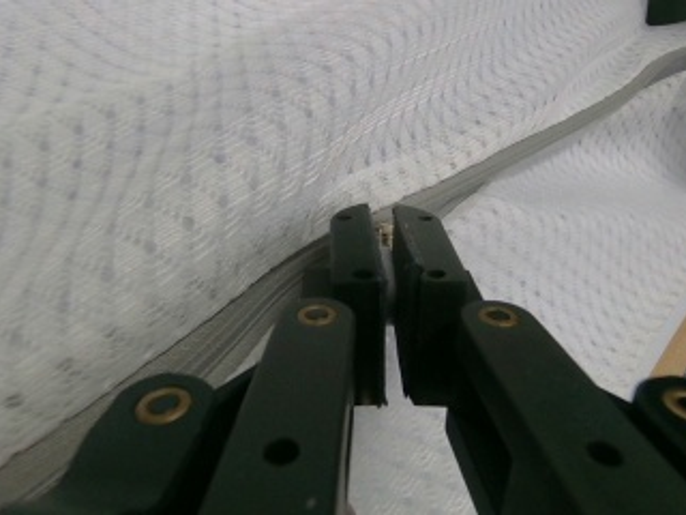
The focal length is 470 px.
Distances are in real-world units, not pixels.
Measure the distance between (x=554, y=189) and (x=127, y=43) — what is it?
14.8cm

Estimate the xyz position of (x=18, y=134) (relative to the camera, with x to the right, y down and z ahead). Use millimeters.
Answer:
(-69, -26, 100)

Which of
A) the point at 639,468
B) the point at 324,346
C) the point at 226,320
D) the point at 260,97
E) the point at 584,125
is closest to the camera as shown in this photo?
the point at 639,468

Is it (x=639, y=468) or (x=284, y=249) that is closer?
(x=639, y=468)

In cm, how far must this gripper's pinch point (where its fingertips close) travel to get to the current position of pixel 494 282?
5.2

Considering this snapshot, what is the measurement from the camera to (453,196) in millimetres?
149

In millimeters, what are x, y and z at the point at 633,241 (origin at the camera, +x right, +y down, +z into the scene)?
(117, -6, 185)

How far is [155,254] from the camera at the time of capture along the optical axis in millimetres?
105

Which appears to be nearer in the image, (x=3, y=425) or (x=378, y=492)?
(x=3, y=425)

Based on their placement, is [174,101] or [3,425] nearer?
[3,425]

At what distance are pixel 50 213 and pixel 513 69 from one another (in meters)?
0.172

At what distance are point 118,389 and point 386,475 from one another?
0.222 feet

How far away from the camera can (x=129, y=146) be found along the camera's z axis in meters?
0.110

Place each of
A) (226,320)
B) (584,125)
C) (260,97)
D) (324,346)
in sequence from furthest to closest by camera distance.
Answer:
(584,125) → (260,97) → (226,320) → (324,346)

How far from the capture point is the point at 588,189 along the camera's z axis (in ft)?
0.594

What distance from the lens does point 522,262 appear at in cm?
15.7

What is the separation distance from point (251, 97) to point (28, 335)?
81 mm

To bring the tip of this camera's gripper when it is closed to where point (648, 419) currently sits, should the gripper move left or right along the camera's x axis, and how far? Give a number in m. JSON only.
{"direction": "right", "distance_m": 0.027}

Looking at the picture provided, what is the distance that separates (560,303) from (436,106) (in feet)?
0.270

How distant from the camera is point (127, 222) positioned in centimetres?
10.5

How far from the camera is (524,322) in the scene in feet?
0.241

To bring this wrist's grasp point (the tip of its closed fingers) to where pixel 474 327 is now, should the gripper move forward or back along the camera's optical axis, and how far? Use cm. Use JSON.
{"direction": "back", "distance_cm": 3.9}

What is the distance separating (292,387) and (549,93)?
18.0 centimetres

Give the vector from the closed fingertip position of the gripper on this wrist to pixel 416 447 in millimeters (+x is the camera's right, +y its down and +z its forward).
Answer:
(8, 47, 8)

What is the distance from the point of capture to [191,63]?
0.125 meters

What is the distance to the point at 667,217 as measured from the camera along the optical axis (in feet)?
0.652

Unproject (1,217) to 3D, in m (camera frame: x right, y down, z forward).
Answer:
(-0.069, -0.008, 0.094)
